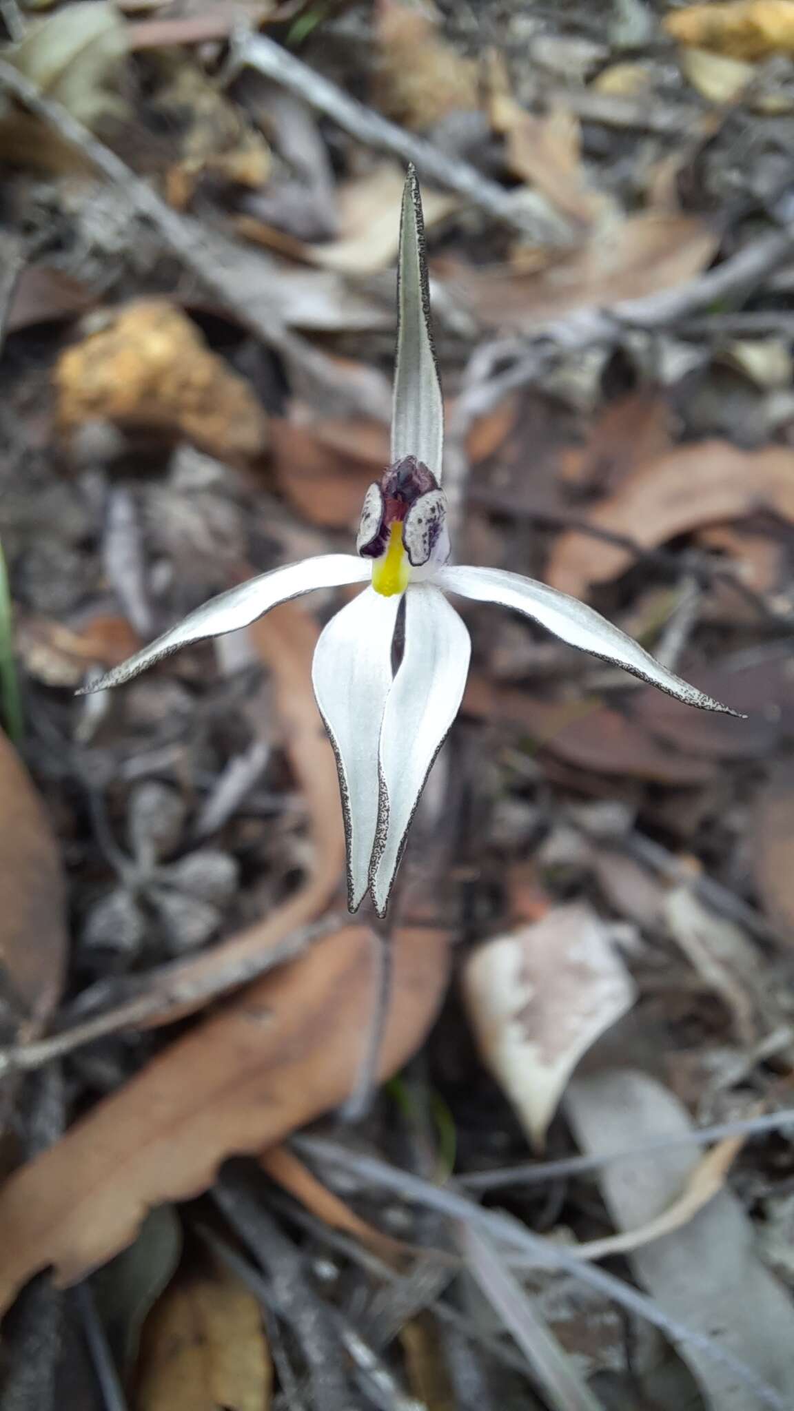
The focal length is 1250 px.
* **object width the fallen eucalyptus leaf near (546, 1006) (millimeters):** 14
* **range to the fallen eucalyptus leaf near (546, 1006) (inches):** 4.6
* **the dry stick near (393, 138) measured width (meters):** 0.003
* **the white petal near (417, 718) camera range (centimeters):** 8.2
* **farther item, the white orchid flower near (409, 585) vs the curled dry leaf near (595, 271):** curled dry leaf
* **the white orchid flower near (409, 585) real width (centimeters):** 4.3
